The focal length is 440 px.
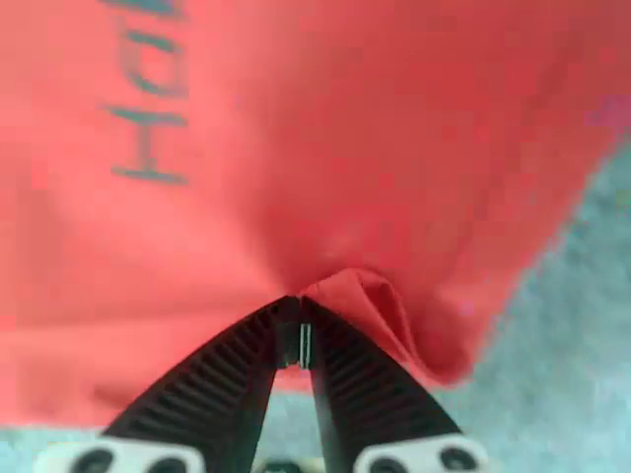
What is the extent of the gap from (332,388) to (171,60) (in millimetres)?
85

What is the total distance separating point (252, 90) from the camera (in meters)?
0.110

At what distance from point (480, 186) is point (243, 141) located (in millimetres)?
65

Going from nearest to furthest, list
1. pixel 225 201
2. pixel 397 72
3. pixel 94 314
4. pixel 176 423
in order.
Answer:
pixel 176 423 < pixel 397 72 < pixel 225 201 < pixel 94 314

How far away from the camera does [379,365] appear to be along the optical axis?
10.3 centimetres

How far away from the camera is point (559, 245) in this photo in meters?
0.137

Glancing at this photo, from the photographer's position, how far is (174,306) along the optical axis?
0.494 feet

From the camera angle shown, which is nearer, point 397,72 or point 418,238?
point 397,72

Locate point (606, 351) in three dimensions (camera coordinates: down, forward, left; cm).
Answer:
(4.3, 16.6, -10.6)

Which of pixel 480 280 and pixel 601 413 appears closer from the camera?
pixel 480 280

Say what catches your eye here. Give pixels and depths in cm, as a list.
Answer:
- red shirt [345,148]: 11.8 cm

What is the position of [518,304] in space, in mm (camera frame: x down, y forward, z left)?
(23, 153, -67)

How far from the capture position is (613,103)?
0.107m

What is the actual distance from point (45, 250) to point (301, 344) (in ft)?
0.279

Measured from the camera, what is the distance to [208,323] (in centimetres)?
15.3

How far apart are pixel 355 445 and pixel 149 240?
89 millimetres

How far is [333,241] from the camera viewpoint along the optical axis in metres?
0.135

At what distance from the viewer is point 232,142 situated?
11.8cm
